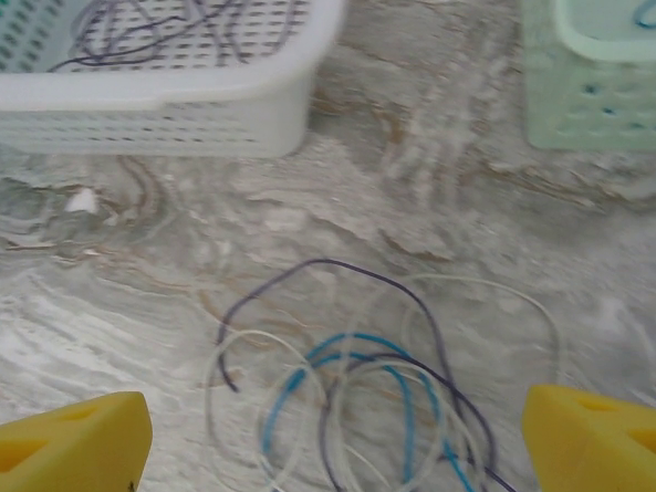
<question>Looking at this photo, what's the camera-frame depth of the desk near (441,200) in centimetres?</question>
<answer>23.6</answer>
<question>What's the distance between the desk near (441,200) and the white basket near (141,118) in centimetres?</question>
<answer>15.9</answer>
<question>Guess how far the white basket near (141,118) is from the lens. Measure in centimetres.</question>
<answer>20.6</answer>
